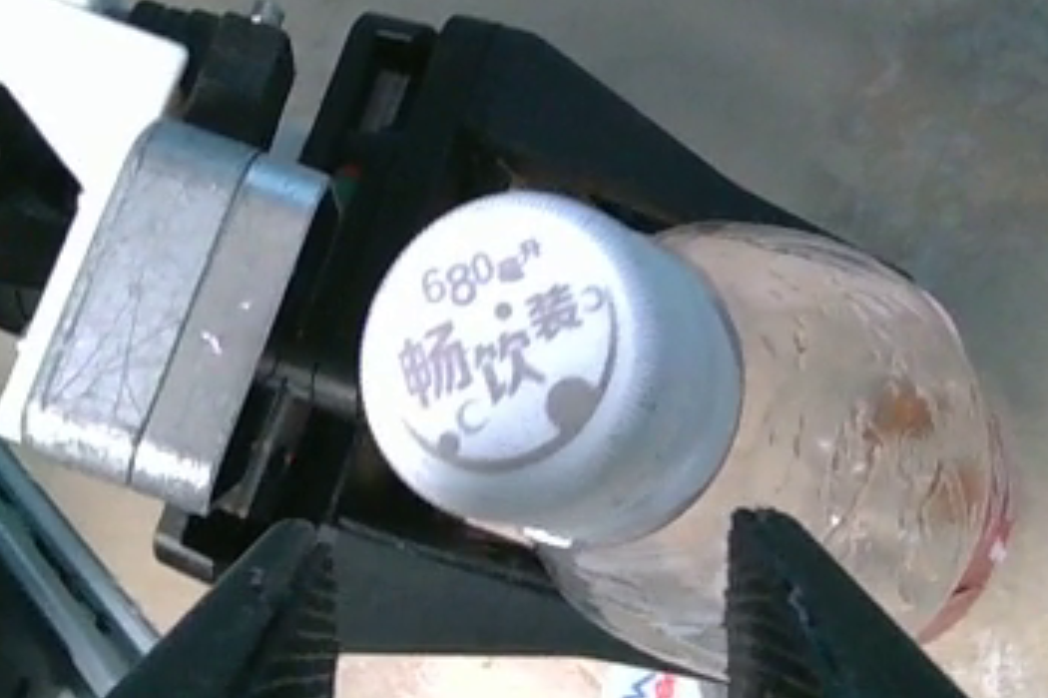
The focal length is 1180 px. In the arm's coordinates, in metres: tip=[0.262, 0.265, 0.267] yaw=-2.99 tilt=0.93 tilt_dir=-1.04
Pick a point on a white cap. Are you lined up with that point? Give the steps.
White cap: pixel (552, 363)
Where the gripper would land if lowered vertically: (974, 597)
Offset right in the image ~ 0.002 m
Offset up in the image ~ 0.018 m
Image right, in the arm's axes = (cos(yaw), sin(yaw)) = (cos(-2.99), sin(-2.99)) = (-0.989, -0.151)
Image up, in the arm's axes = (-sin(yaw), cos(yaw)) = (0.151, -0.989)
Move = offset right * image right + offset up * image up = 0.002 * (-0.989, -0.151) + 0.018 * (0.151, -0.989) = (0.001, -0.018) m
Goal = tip + move = (0.262, 0.265) + (0.001, -0.018) = (0.263, 0.247) m
Distance to move = sqrt(0.001**2 + (-0.018)**2) = 0.018 m
Lined up (within 0.02 m)? 0.018 < 0.02, so yes
